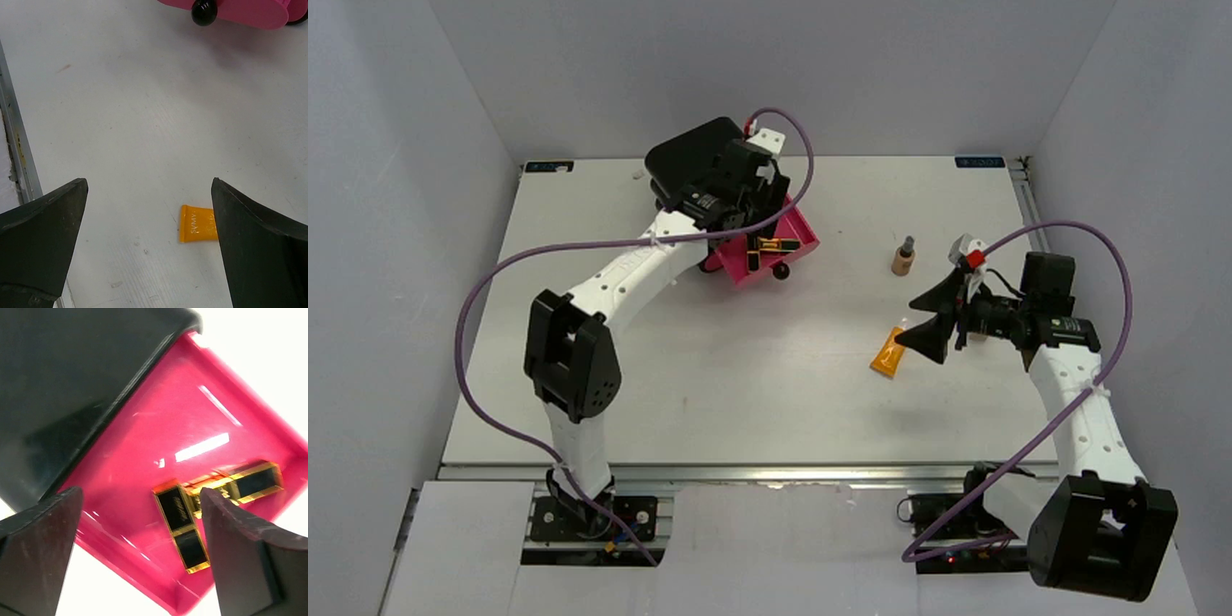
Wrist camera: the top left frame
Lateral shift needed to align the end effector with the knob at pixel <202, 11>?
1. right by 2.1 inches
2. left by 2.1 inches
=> 1. right by 2.1 inches
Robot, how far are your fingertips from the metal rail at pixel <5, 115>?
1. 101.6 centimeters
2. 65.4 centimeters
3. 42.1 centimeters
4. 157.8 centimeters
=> 3. 42.1 centimeters
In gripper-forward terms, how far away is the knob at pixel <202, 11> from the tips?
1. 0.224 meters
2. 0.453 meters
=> 1. 0.224 meters
